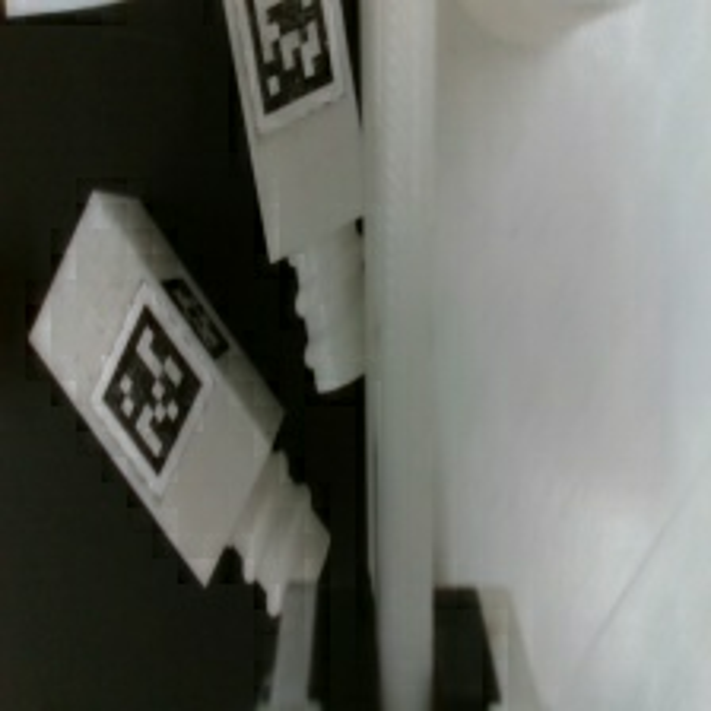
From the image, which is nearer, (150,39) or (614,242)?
(614,242)

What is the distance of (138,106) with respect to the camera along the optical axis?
0.545ft

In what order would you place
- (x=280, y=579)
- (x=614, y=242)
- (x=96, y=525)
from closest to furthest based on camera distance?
(x=614, y=242)
(x=280, y=579)
(x=96, y=525)

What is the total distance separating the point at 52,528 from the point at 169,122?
8.8cm

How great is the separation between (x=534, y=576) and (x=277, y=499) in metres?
0.076

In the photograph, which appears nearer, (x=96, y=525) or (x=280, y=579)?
(x=280, y=579)

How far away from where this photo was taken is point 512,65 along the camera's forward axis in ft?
0.414

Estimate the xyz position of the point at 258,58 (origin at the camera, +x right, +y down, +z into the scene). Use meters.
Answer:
(-0.028, -0.045, 0.137)

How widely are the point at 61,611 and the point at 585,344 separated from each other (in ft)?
0.580

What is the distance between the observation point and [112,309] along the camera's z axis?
0.140 meters

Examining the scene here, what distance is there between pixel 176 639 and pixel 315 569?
5.8cm

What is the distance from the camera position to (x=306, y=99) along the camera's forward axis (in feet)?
0.452

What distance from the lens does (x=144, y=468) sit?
14.3 centimetres

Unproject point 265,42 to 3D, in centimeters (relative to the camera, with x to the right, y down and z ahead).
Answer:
(-2.6, -4.7, 13.6)

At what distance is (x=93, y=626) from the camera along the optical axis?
17.5 centimetres

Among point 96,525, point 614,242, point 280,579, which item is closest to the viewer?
point 614,242

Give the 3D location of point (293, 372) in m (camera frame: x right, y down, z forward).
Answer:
(-0.023, 0.004, 0.171)

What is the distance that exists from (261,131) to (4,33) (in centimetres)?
9.6

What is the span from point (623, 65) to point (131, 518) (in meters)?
0.169

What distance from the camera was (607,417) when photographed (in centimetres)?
13.7

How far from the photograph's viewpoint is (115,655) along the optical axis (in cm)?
17.6

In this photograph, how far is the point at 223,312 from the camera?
17.0cm

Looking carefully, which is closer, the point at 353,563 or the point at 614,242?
the point at 614,242
